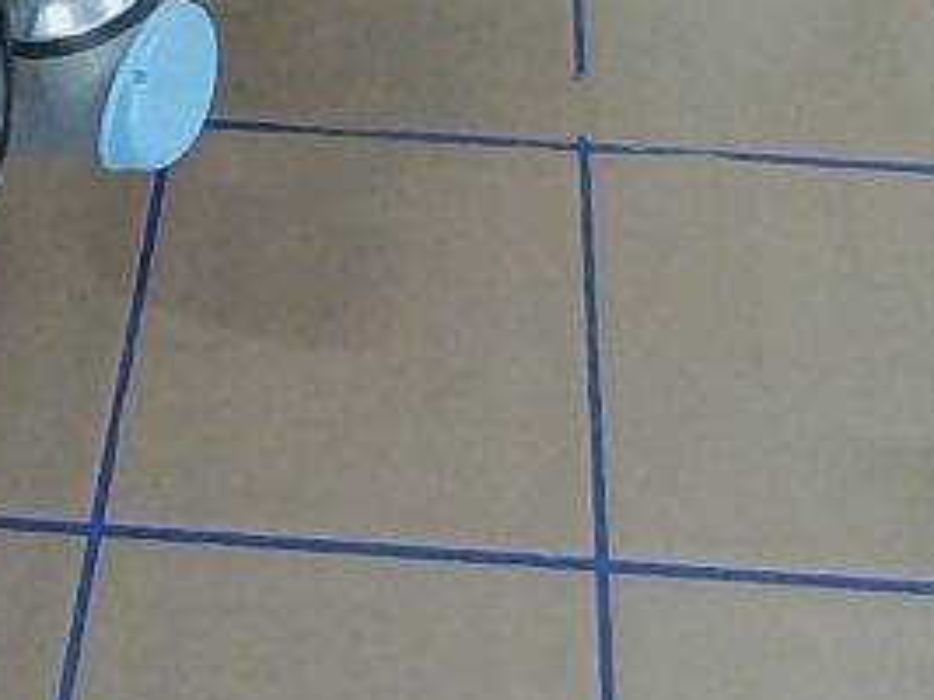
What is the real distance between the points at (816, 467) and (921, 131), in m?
0.380
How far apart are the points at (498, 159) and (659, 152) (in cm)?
15.5
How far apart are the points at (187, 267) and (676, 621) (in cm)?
50.3
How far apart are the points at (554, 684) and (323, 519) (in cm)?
21.3
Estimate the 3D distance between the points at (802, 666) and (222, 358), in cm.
51.6
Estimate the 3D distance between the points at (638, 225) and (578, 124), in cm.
12.7
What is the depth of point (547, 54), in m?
1.302
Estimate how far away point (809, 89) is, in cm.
127.4
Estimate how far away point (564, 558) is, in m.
1.003
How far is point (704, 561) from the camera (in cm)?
100.5
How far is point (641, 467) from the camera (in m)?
1.053
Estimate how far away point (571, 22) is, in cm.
132.6
